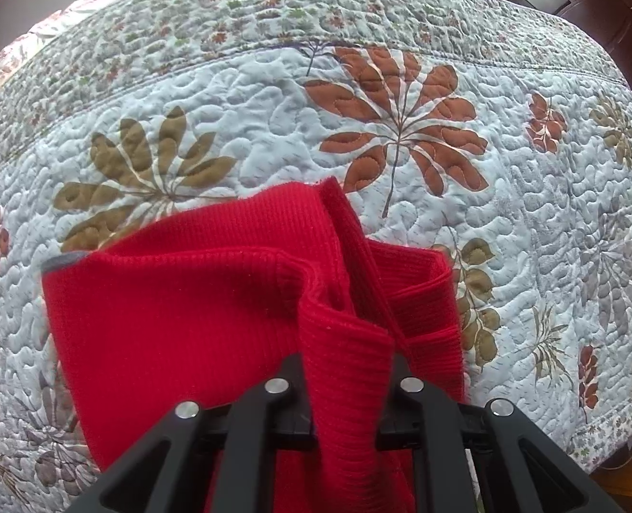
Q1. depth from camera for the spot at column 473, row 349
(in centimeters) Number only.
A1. 17.8

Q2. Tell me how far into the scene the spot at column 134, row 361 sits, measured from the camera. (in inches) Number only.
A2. 4.8

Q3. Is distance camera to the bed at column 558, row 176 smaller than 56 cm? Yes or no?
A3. Yes.

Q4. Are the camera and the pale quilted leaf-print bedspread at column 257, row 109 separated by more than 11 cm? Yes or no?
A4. Yes.

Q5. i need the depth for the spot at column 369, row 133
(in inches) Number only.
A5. 7.6

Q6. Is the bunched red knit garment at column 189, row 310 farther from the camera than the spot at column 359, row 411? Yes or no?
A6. Yes.

